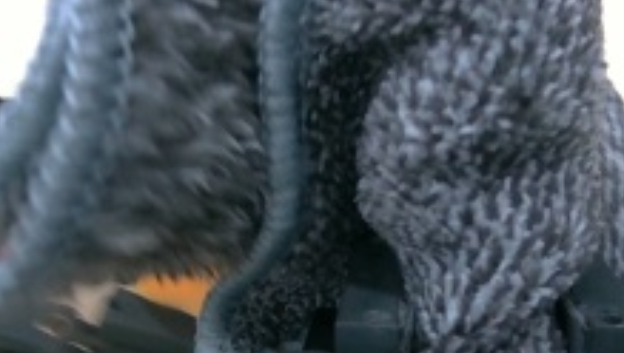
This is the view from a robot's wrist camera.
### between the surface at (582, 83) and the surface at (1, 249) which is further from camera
the surface at (1, 249)

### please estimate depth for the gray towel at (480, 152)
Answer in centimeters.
7.1 cm

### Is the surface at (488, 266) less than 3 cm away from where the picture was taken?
no

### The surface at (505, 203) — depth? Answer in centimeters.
7.3 cm

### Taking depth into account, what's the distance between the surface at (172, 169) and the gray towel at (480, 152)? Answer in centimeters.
4.2 cm

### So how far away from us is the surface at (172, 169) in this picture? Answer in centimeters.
8.8 cm

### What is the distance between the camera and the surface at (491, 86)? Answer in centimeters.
6.9 cm

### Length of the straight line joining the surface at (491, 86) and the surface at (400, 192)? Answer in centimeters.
1.7 cm

